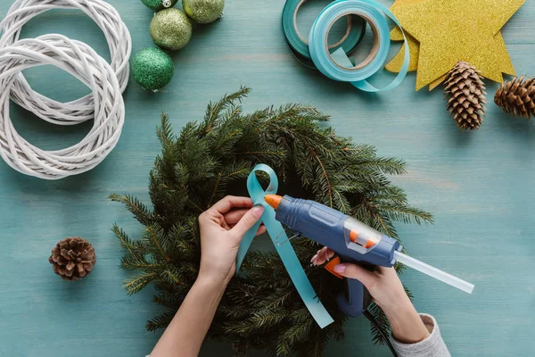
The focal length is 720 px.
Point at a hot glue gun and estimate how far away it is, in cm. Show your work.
Pixel: (350, 246)
Edge pixels: (265, 198), (470, 293)
Size in the image = √((470 - 265)² + (293 - 198)²) = 226 px
Actual size ≈ 24.5 cm
Distance from the camera = focal length · actual size / size in the image = 720 · 24.5 / 226 = 78.1 cm
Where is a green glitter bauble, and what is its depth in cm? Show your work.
Pixel: (152, 69)
Edge pixels: (140, 51), (164, 86)
Size in the image = √((164 - 140)² + (86 - 51)²) = 42 px
Actual size ≈ 5.4 cm
Distance from the camera = focal length · actual size / size in the image = 720 · 5.4 / 42 = 92.6 cm
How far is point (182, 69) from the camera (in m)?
0.97
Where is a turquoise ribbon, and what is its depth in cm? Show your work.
Pixel: (283, 248)
Edge pixels: (249, 175), (320, 327)
Size in the image = √((320 - 249)² + (327 - 175)²) = 168 px
Actual size ≈ 19.9 cm
Distance from the camera = focal length · actual size / size in the image = 720 · 19.9 / 168 = 85.3 cm
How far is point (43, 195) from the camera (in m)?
0.96
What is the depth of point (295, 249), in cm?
88.1
